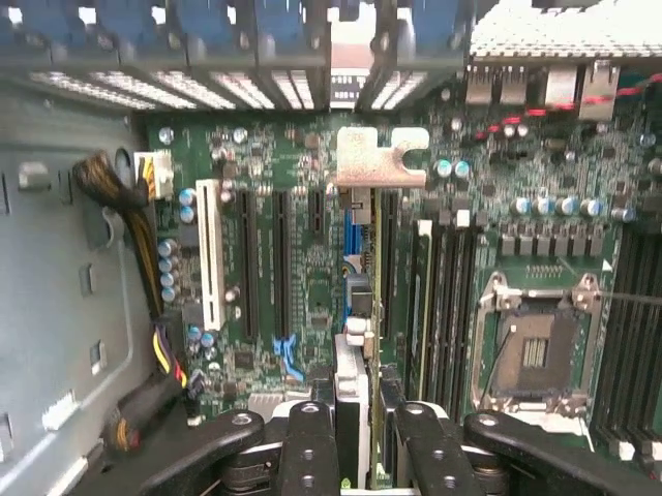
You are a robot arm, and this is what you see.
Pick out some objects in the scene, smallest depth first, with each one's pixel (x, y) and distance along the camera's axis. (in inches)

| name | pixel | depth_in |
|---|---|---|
| blue capacitor | [461, 168] | 8.8 |
| blue capacitor | [444, 167] | 8.8 |
| black PCI slot | [316, 197] | 8.9 |
| black memory slot | [246, 199] | 8.9 |
| white PCI slot | [210, 236] | 8.9 |
| blue capacitor | [590, 208] | 8.9 |
| blue capacitor | [187, 195] | 8.9 |
| blue capacitor | [542, 207] | 8.9 |
| blue capacitor | [520, 206] | 8.9 |
| blue capacitor | [568, 206] | 9.0 |
| black memory slot | [281, 212] | 9.0 |
| blue capacitor | [187, 215] | 9.0 |
| black memory slot | [389, 198] | 9.0 |
| black memory slot | [468, 239] | 9.2 |
| blue capacitor | [166, 248] | 9.2 |
| blue capacitor | [168, 279] | 9.4 |
| blue capacitor | [169, 295] | 9.4 |
| blue capacitor | [194, 334] | 9.6 |
| black memory slot | [412, 310] | 9.6 |
| blue capacitor | [207, 340] | 9.7 |

